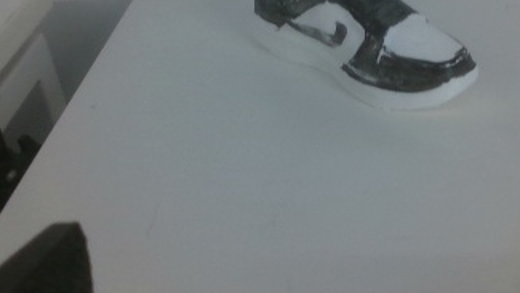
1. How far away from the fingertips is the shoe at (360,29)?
31.2cm
